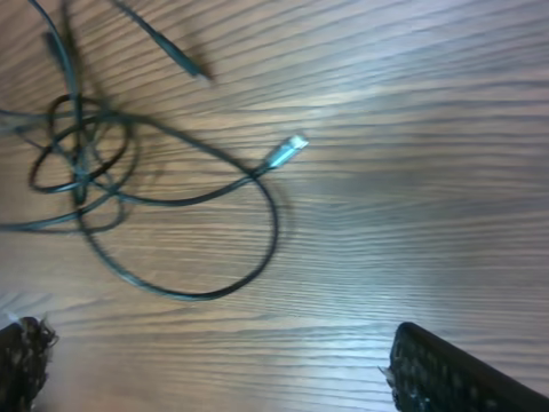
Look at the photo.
Input: how much further does the gripper need to advance to be level with the silver-tipped plug at 295,142
A rough figure will do. Tell me briefly.
Output: 7 in in the pointing direction.
Input: You're trying to reach the silver-tipped plug at 295,142. Move left or right? Tell me briefly.
Output: Right, that's it.
